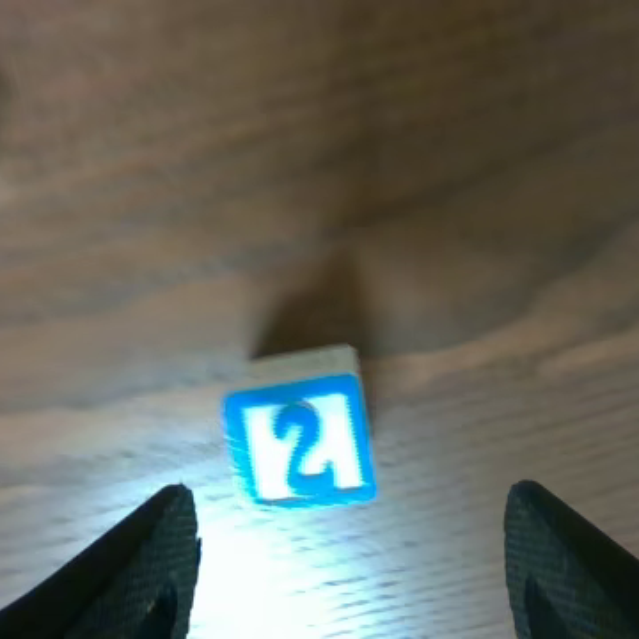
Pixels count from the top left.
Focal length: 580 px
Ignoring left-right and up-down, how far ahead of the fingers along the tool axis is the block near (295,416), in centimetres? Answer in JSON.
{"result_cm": 3.2}

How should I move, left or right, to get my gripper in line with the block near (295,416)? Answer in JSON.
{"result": "left"}

